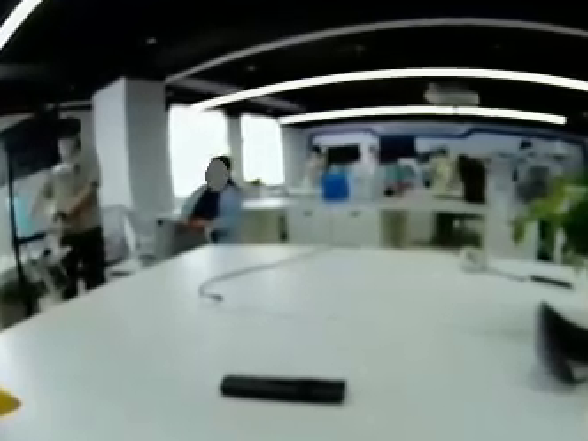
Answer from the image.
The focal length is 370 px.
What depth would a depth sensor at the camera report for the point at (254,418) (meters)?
0.35 m.

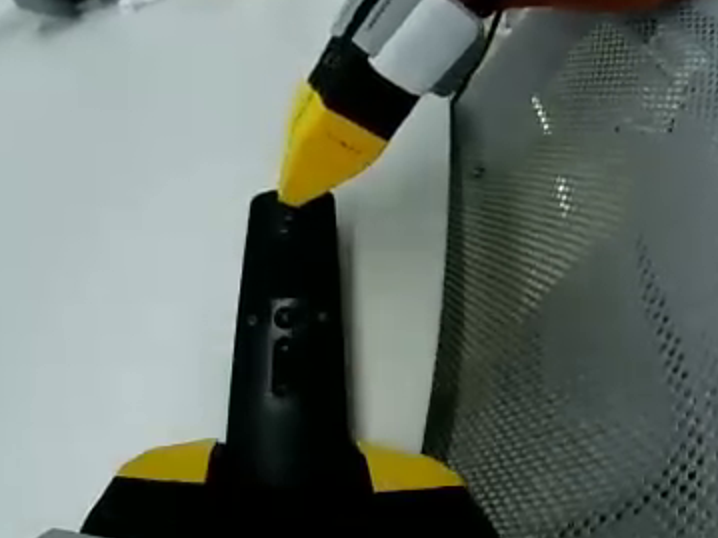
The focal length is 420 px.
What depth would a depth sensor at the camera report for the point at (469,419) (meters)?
0.16 m.

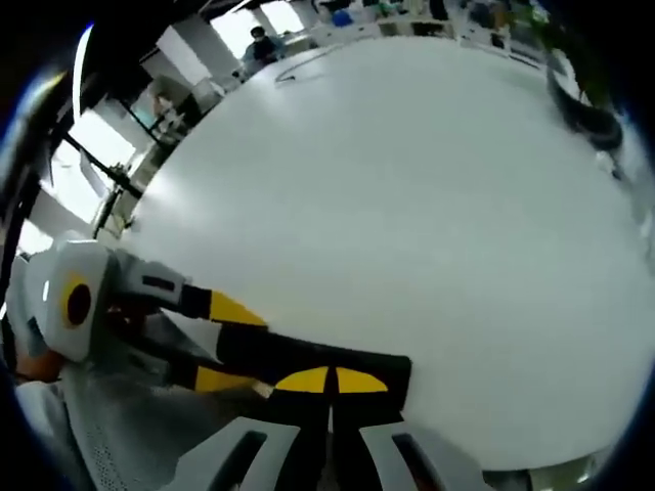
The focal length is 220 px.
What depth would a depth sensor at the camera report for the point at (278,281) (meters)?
0.18 m.

